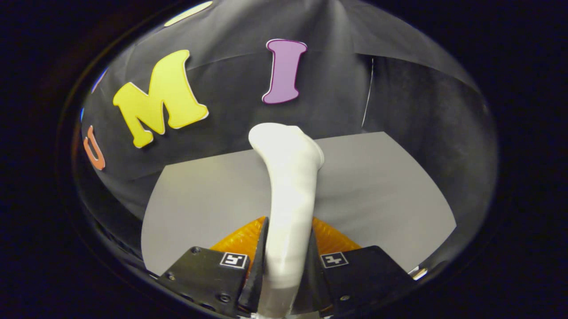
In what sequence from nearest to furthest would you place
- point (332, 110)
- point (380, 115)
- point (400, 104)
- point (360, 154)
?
point (360, 154) → point (400, 104) → point (380, 115) → point (332, 110)

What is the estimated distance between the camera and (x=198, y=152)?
47.1 cm

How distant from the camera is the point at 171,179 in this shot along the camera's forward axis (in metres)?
0.202

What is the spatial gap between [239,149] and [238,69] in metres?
0.359

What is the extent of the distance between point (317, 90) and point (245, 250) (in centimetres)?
56.6

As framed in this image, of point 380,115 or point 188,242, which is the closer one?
point 188,242

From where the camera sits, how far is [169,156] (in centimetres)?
41.5

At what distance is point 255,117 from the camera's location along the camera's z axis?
0.494 m

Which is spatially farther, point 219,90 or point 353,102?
point 353,102

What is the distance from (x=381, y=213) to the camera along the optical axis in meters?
0.128

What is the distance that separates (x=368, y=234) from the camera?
11.3cm

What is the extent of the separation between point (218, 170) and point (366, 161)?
0.786 feet

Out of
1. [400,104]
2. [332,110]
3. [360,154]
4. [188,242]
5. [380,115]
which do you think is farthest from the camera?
[332,110]

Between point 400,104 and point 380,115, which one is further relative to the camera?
point 380,115

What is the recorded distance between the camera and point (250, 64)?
12.98 inches

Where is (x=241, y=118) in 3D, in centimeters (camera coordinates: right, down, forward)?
(-16.7, -18.0, 47.3)

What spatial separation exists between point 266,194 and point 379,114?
53.0 centimetres

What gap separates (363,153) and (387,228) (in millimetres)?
148

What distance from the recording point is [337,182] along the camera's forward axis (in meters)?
0.175

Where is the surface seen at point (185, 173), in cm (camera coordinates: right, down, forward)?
(-19.2, 2.5, 21.5)

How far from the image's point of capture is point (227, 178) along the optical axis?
20.5cm

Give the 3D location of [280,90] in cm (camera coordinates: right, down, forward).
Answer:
(-2.6, -29.0, 44.8)

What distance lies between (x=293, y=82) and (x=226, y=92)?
23.7 cm
